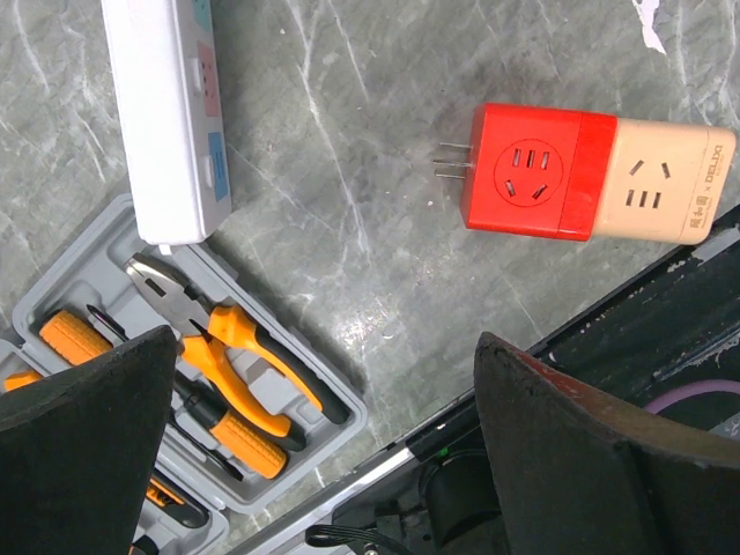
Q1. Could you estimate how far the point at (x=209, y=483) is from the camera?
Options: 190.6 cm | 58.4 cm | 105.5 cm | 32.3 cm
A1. 32.3 cm

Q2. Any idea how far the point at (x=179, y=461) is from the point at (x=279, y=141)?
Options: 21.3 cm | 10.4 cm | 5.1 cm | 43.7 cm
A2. 21.3 cm

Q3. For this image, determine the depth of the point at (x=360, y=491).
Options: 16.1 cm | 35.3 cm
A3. 35.3 cm

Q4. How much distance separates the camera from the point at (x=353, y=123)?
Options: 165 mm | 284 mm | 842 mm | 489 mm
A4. 284 mm

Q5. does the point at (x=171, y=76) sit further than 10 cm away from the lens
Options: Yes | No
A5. Yes

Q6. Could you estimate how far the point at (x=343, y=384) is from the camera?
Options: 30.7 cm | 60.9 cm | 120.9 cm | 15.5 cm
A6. 30.7 cm

